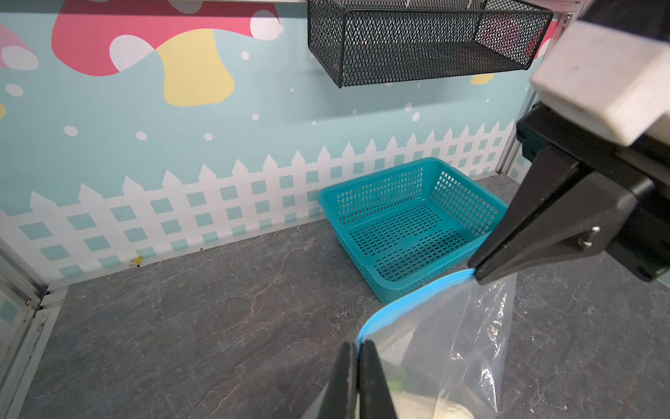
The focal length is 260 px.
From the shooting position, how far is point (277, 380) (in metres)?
0.395

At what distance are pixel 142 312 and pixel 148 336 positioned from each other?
0.049 m

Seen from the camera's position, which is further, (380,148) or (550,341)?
(380,148)

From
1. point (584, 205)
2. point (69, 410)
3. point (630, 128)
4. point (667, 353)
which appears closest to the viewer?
point (630, 128)

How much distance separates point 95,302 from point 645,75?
2.220 feet

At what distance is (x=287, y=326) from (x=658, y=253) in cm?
44.2

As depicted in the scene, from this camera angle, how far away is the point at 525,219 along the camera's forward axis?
14.1 cm

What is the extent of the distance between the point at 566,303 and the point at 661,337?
0.152 metres

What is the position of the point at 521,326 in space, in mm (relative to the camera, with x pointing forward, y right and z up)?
(448, 334, -195)

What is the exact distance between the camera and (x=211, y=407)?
0.373 m

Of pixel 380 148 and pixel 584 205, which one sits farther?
pixel 380 148

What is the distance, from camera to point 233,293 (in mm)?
501

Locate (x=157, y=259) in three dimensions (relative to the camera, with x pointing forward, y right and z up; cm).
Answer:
(59.3, -37.2, -9.9)

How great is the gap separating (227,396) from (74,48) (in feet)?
1.592

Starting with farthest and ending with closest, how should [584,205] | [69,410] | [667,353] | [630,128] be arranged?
[667,353], [69,410], [584,205], [630,128]

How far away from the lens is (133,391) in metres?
0.390

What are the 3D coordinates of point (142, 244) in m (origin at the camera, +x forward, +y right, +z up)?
(0.569, -0.388, -0.065)

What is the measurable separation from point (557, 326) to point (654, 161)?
472 millimetres

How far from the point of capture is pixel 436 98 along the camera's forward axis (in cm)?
62.9

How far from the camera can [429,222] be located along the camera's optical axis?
64.1 centimetres

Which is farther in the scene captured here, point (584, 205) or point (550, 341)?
point (550, 341)

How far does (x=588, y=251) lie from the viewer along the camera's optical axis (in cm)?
14.7

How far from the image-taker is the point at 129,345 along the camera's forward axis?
436mm
